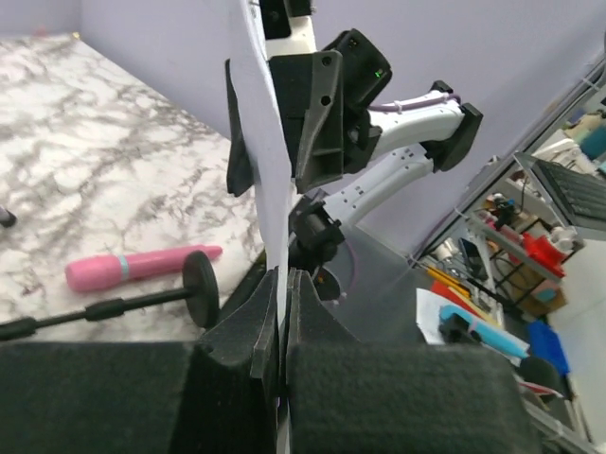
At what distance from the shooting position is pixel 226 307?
1.947 feet

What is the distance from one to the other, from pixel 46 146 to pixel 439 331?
0.848 m

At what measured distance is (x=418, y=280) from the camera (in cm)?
91.9

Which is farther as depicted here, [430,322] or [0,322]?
[430,322]

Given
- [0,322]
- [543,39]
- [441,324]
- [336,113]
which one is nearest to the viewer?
[336,113]

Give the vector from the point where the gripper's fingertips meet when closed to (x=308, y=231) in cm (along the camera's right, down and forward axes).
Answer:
(1.0, -2.0, 46.9)

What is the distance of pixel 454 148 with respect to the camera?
581 mm

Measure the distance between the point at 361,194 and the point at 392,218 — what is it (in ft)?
1.095

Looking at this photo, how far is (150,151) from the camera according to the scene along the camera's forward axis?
2.499 feet

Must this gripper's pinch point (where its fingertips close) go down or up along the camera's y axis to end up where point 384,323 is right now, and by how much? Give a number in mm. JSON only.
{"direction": "down", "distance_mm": 168}

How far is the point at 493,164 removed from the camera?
76.8cm

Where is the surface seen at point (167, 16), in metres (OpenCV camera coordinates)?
(-0.329, -0.510, 0.869)

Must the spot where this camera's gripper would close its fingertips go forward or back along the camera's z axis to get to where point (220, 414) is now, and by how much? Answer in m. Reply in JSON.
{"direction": "back", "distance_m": 0.104}

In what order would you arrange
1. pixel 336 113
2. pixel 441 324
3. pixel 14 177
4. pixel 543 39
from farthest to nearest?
pixel 441 324 → pixel 543 39 → pixel 14 177 → pixel 336 113

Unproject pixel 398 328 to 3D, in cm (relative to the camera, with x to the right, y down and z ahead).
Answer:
(18.8, 19.9, 75.9)

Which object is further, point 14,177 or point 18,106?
point 18,106

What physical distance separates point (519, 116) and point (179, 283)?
701mm

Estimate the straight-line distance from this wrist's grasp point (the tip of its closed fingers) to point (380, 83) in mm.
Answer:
310

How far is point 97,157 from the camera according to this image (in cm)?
67.8

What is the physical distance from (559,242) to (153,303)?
1.389 m

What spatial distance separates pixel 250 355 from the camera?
0.212 feet

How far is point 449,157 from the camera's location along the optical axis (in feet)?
1.957

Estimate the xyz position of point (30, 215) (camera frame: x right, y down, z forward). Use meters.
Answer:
(-0.403, -0.024, 0.537)

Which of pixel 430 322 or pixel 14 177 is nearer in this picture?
pixel 14 177

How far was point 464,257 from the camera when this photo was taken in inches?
44.36

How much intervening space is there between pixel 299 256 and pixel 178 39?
0.629 meters

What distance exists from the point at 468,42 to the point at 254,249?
559 millimetres
